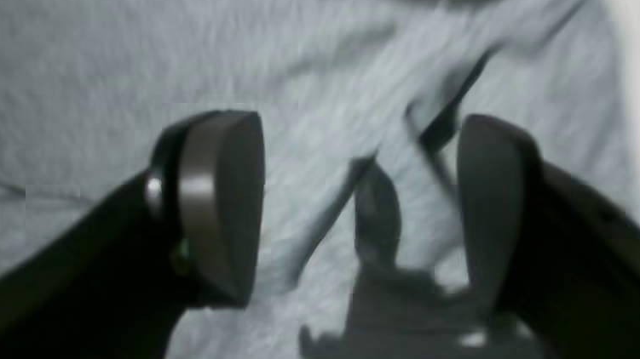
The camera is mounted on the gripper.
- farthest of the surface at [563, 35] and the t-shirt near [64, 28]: the t-shirt near [64, 28]
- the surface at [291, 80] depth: 24.9 cm
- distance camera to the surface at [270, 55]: 25.1 cm
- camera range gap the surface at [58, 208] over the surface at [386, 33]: 4.6 cm
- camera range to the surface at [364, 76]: 23.9 cm
